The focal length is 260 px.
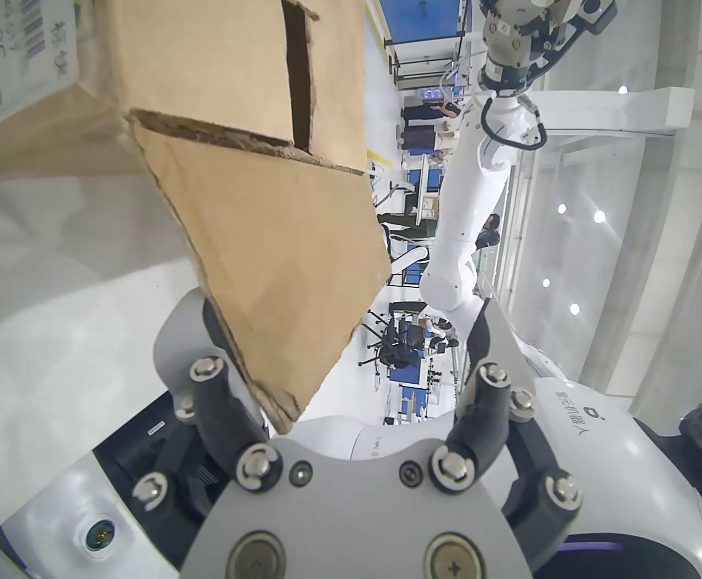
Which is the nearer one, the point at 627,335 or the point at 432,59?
the point at 432,59

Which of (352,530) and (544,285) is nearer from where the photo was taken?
(352,530)

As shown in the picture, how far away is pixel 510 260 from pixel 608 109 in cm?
331.2

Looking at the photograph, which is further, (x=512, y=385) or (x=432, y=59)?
(x=432, y=59)

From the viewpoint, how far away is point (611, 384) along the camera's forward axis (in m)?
4.413

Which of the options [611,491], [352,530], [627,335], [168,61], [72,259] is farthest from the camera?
[627,335]

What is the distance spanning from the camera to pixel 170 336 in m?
0.082

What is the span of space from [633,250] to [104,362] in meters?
6.344

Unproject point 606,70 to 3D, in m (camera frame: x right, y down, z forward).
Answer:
(4.182, -3.694, 3.830)

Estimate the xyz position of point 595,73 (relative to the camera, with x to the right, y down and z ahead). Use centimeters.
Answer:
(412.1, -374.3, 400.0)

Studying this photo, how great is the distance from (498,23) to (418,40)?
413.8 cm

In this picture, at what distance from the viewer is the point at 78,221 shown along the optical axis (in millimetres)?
182

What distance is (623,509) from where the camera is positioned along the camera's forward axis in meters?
0.205

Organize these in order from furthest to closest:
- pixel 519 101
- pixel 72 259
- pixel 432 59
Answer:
1. pixel 432 59
2. pixel 519 101
3. pixel 72 259

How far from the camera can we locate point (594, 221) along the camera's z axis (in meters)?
4.725

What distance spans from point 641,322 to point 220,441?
6285 mm

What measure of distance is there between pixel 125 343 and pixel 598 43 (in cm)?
706.7

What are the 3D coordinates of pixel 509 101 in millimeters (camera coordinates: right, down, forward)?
(202, -250, 332)

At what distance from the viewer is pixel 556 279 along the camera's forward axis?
18.449 feet

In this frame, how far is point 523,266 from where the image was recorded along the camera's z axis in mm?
6099

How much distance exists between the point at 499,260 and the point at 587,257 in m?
1.689

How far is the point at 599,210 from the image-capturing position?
4.598 metres

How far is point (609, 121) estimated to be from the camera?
342.0 cm
